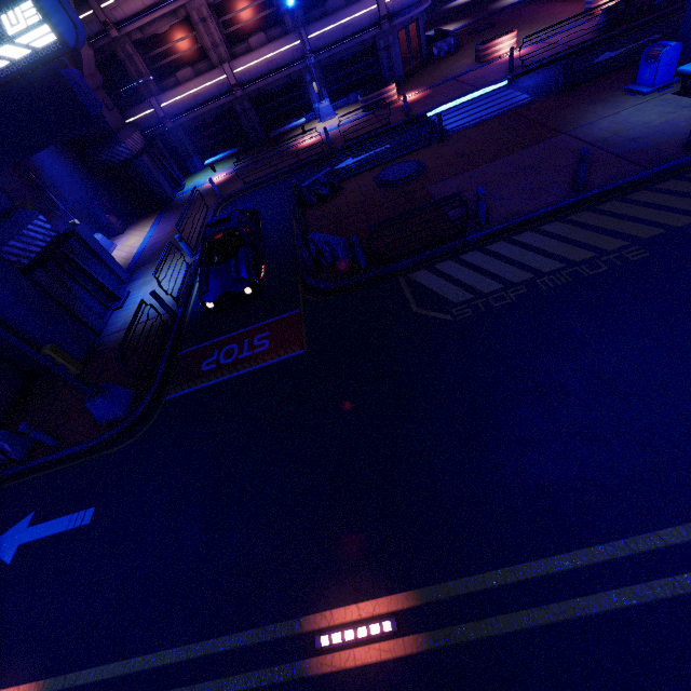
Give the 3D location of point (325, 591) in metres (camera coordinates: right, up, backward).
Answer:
(-0.31, -3.79, -5.32)

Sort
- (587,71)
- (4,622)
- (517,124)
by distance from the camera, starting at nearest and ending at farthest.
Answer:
(4,622) < (517,124) < (587,71)

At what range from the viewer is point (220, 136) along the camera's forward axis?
24.4 m

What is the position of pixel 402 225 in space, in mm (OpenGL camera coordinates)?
(1857, 3944, -11320)

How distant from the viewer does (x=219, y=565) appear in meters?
6.10

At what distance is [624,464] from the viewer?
5.18 metres

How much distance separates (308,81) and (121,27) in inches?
419

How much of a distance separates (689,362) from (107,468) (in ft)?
40.4

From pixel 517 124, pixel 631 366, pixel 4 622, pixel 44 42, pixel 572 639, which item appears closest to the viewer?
pixel 572 639

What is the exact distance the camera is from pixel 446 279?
918cm

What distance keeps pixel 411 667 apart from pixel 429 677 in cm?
22

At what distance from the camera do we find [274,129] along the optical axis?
80.1 ft

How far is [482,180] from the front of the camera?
1156cm

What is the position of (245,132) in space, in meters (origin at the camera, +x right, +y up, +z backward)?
(-7.04, 15.03, -24.36)

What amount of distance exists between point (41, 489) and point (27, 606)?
2.90 m

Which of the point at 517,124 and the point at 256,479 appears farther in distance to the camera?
the point at 517,124

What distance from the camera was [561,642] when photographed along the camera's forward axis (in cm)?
418

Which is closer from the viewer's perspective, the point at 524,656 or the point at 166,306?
the point at 524,656

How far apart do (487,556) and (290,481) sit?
3596mm

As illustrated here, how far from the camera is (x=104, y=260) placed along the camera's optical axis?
1445 cm

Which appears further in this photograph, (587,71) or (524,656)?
(587,71)

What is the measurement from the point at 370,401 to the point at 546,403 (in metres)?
3.29

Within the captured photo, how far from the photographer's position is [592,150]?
35.0 ft
